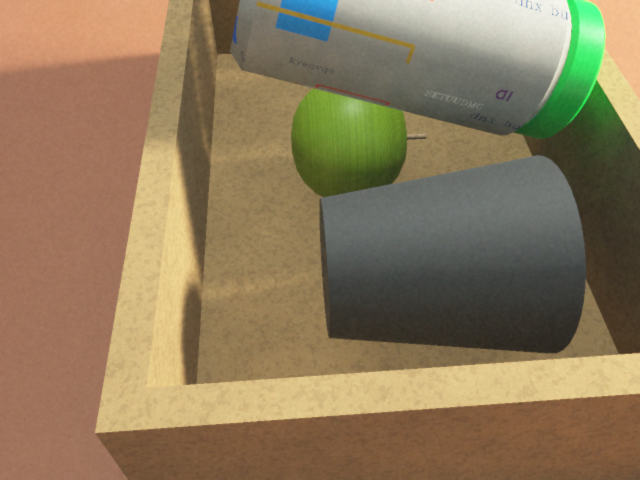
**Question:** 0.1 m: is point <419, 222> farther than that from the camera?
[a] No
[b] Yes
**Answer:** [b] Yes

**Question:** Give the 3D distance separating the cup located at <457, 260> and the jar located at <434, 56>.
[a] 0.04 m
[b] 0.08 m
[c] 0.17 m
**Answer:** [b] 0.08 m

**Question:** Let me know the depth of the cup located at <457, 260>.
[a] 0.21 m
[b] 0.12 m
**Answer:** [a] 0.21 m

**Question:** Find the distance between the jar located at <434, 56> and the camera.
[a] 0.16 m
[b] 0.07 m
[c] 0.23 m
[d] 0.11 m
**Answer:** [c] 0.23 m

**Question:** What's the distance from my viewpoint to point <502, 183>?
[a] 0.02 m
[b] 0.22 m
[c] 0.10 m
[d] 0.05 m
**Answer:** [b] 0.22 m

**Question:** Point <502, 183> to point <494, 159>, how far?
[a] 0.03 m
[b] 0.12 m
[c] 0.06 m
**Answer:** [b] 0.12 m

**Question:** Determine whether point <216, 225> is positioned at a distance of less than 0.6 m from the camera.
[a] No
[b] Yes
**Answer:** [b] Yes

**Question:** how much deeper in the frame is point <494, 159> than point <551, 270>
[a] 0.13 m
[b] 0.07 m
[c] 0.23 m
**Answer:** [a] 0.13 m

